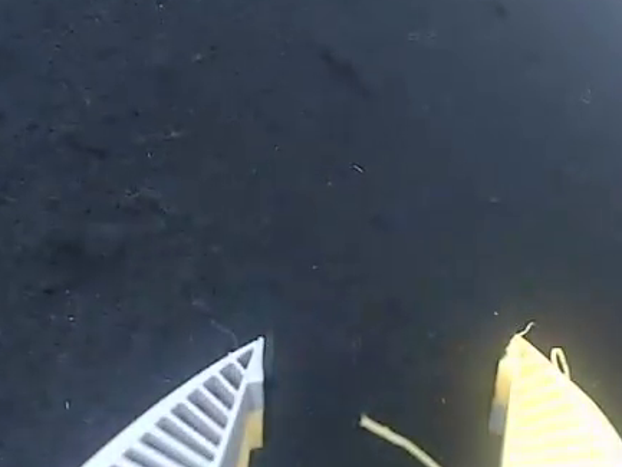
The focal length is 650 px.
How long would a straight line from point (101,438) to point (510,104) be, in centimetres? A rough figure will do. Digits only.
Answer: 24
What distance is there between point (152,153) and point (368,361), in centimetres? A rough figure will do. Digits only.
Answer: 10
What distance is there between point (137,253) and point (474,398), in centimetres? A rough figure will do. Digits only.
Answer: 12
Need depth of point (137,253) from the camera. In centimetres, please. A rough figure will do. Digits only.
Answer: 21
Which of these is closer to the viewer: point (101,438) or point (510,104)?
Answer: point (101,438)
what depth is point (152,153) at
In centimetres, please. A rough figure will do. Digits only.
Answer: 23
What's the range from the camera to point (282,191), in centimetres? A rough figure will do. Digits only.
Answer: 24
